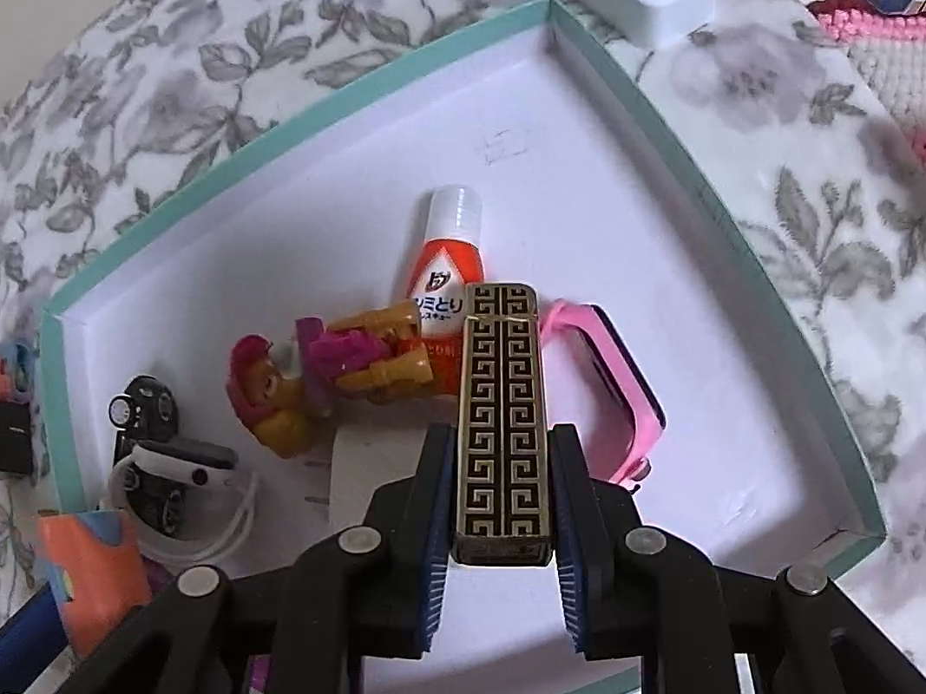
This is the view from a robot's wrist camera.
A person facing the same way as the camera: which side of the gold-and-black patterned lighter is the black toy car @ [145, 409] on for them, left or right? left
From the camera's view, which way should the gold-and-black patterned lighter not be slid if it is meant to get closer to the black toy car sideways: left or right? right
